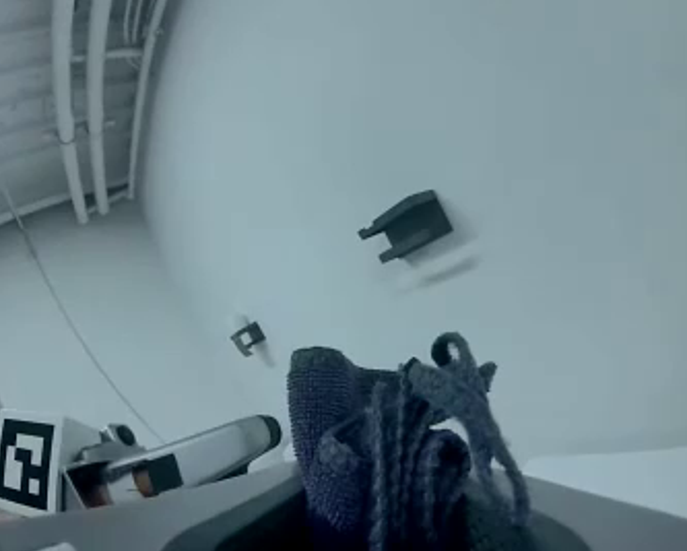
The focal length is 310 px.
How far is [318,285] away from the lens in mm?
1030

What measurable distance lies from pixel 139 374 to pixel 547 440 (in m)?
2.475

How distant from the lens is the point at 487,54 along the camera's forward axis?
1.465 ft

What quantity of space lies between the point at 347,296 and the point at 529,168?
61.9 cm

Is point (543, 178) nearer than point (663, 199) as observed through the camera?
No

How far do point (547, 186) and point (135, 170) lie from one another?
2.503 m

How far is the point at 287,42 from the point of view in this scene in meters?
0.751

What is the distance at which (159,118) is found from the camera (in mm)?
1513

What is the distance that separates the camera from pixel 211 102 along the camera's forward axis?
3.651ft

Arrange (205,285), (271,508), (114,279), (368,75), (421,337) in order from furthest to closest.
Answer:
1. (114,279)
2. (205,285)
3. (421,337)
4. (368,75)
5. (271,508)

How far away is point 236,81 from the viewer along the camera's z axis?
0.967m

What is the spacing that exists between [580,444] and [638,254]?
0.468m

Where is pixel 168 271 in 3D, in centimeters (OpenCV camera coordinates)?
(-139.8, -5.0, 236.5)

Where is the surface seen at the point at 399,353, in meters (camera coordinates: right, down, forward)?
(0.161, 0.229, 0.876)

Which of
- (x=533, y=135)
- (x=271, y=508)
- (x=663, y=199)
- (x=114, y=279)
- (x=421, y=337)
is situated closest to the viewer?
(x=271, y=508)

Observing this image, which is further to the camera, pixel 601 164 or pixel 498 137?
pixel 498 137

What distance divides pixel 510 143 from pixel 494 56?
6.06 inches

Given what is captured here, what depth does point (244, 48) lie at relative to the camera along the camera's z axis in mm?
881

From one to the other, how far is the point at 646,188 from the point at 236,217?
1283 mm

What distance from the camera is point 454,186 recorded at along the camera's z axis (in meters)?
0.586

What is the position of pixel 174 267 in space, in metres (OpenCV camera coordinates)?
(-1.246, -0.075, 2.197)

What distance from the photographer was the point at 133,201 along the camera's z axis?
241.8 centimetres

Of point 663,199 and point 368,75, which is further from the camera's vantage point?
point 368,75
